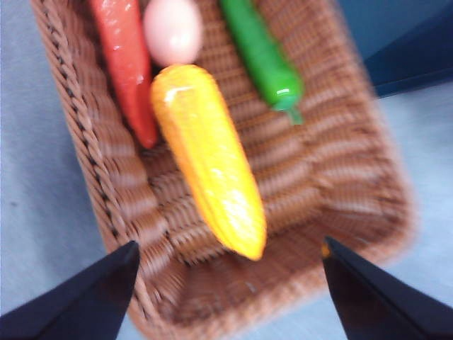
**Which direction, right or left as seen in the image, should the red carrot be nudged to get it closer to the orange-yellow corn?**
Right.

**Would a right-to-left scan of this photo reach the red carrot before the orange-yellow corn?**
No.

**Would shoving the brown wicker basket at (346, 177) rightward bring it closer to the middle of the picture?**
No.

